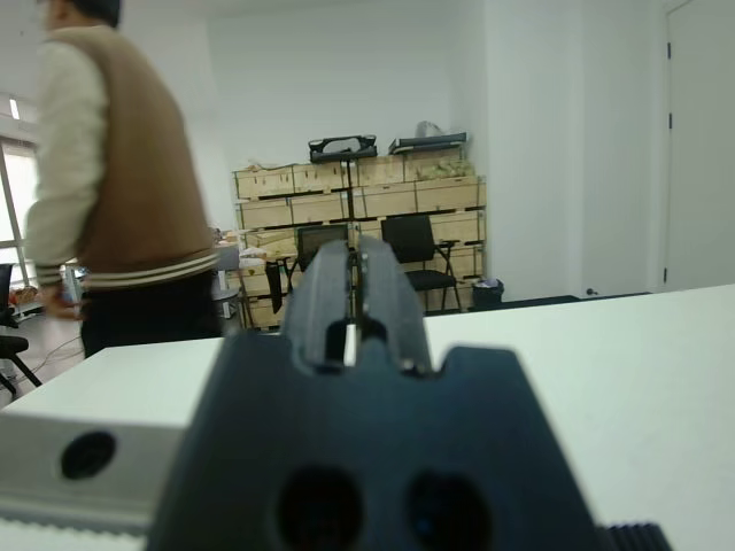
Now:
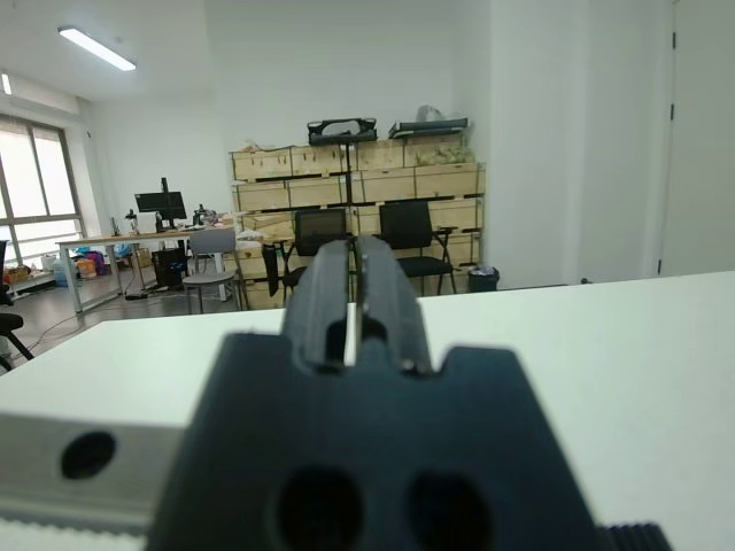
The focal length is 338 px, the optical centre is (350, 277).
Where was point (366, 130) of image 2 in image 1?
[367, 147]
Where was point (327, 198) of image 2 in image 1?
[329, 213]
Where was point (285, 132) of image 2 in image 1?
[288, 150]
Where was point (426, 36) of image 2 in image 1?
[423, 54]
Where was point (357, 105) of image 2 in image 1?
[357, 123]
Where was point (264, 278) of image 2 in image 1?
[268, 295]
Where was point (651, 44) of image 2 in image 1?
[646, 55]
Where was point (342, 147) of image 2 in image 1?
[343, 164]
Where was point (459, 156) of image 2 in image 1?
[459, 170]
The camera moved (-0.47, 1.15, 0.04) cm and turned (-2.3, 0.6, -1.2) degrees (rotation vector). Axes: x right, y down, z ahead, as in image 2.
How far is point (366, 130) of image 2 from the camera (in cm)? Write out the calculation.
Same point in image 1: (367, 147)
Lens distortion: small
Without the rotation = (367, 147) rotated by (2.3, -0.6, 1.2) degrees = (367, 132)
Shift in y = 132 − 130 = 2 px, too small to triangulate
Depth by eye ≈ 262.9 cm
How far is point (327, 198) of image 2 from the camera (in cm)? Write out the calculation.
Same point in image 1: (329, 213)
Lens distortion: small
Without the rotation = (329, 213) rotated by (2.3, -0.6, 1.2) degrees = (327, 198)
Shift in x = 327 − 327 = 0 px, too small to triangulate
Depth by eye ≈ 271.1 cm
